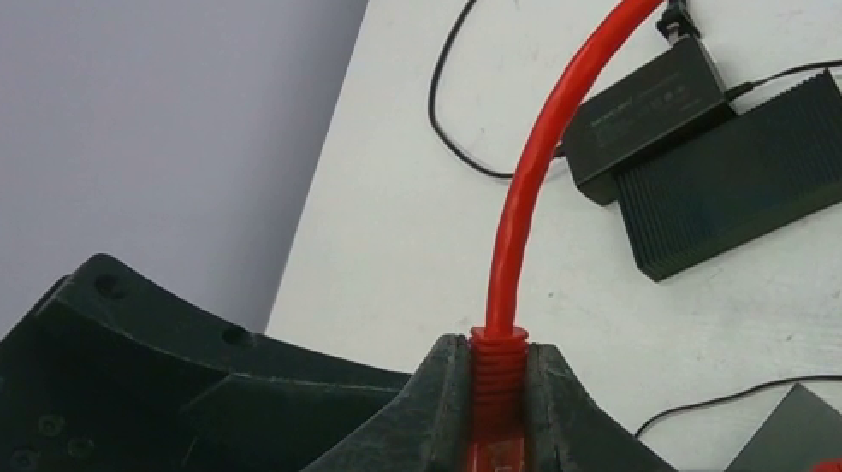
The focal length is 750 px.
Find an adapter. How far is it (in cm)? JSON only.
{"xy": [661, 105], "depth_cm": 45.0}
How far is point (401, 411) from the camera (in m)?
0.102
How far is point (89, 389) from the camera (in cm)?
16.8
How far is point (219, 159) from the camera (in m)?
0.669
